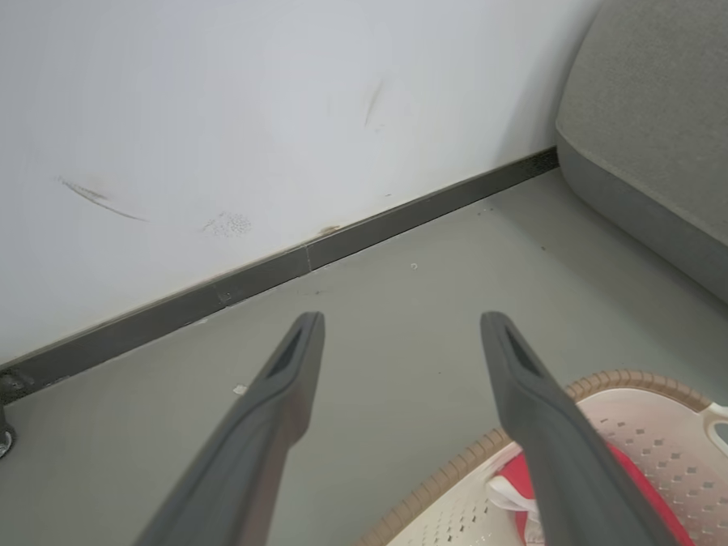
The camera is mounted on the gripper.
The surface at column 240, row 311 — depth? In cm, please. The depth is 48.4 centimetres.
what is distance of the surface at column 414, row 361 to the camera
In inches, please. 16.7 inches or so.
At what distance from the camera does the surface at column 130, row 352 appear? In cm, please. Somewhere near 45.6 centimetres.
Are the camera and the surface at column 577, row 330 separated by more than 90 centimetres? No.
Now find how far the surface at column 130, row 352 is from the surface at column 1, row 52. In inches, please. About 11.9 inches apart.
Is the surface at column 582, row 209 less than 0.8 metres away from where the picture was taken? Yes.
